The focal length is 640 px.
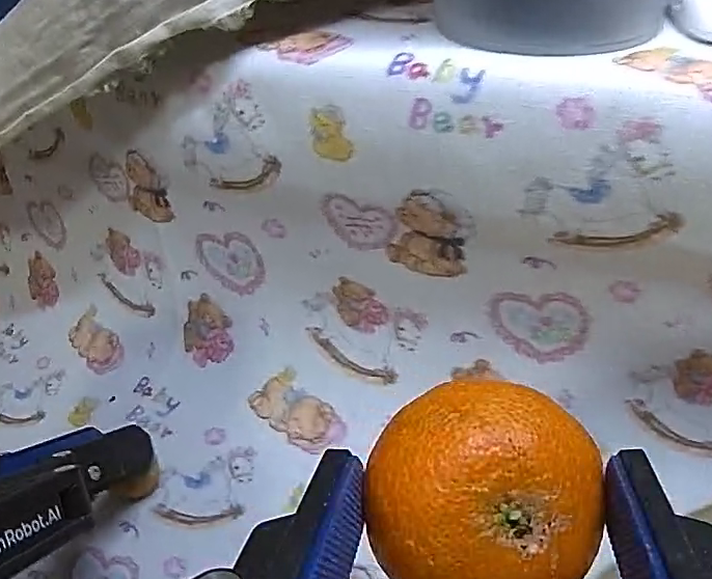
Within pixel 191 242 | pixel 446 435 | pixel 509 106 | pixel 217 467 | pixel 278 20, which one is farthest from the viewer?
pixel 191 242

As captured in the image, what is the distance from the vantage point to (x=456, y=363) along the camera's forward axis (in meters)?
0.242

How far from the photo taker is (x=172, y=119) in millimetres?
232

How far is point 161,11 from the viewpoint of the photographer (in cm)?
18.7

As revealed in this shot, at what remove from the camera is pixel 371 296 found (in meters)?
0.245

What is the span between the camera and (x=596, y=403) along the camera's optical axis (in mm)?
220

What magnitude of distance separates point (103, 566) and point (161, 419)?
0.250 ft

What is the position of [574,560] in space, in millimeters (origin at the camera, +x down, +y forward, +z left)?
(48, 101, -37)

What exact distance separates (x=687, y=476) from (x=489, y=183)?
131mm

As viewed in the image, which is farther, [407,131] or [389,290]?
[389,290]

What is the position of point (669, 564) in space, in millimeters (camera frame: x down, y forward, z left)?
(38, 73, -41)

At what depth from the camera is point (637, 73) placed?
0.507ft

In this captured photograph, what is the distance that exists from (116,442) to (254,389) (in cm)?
7.5

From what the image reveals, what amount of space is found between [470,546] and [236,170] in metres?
0.169

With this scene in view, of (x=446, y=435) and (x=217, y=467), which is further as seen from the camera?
(x=217, y=467)

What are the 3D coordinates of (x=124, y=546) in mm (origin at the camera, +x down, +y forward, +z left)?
(101, 232, 98)

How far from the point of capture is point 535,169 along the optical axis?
176mm

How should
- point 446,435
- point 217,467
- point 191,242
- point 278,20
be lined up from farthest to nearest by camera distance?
point 191,242, point 217,467, point 278,20, point 446,435

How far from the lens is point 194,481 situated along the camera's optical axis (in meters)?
0.253

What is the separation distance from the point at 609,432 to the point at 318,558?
0.167 meters

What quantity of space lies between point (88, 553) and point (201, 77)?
19.0 cm

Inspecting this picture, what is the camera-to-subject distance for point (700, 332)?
184 millimetres

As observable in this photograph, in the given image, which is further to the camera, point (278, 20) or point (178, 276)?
point (178, 276)
